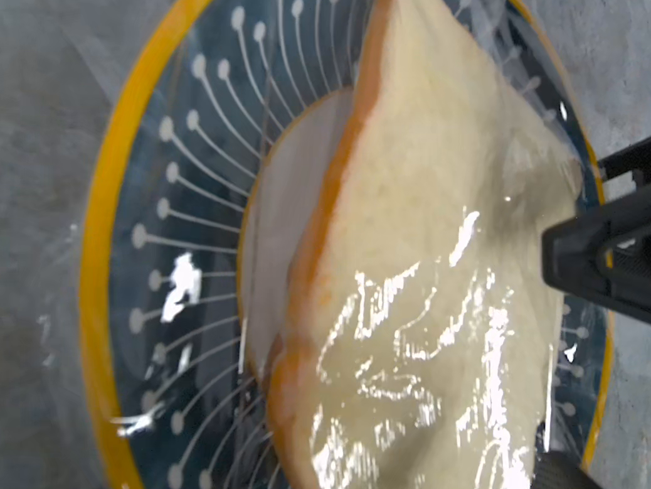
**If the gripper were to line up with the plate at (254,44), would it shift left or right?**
left

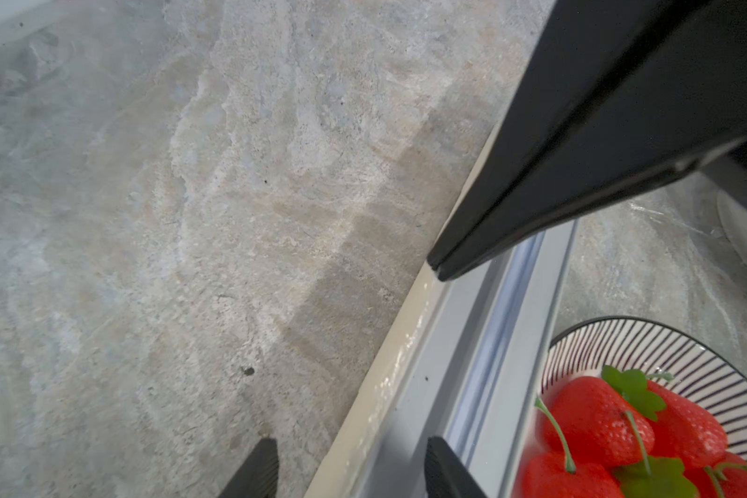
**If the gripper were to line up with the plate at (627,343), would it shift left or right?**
right

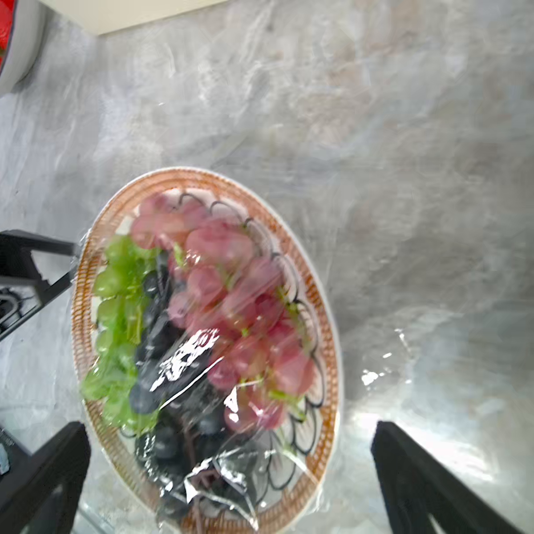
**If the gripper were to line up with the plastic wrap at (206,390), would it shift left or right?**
left

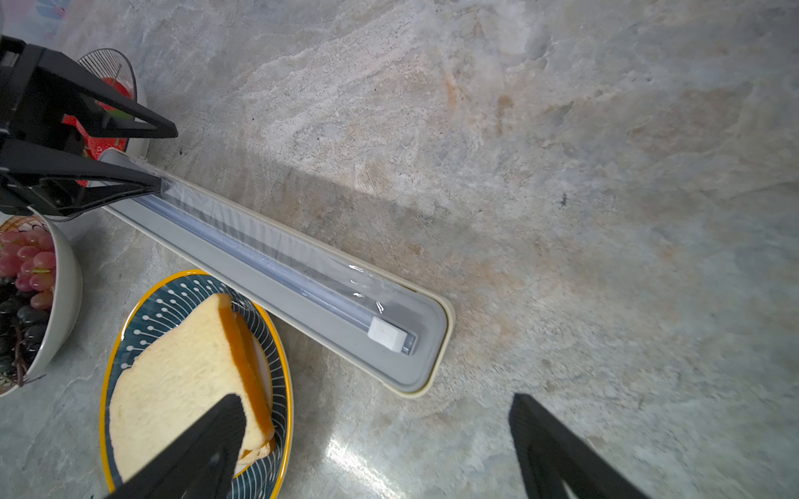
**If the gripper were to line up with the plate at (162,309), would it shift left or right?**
left

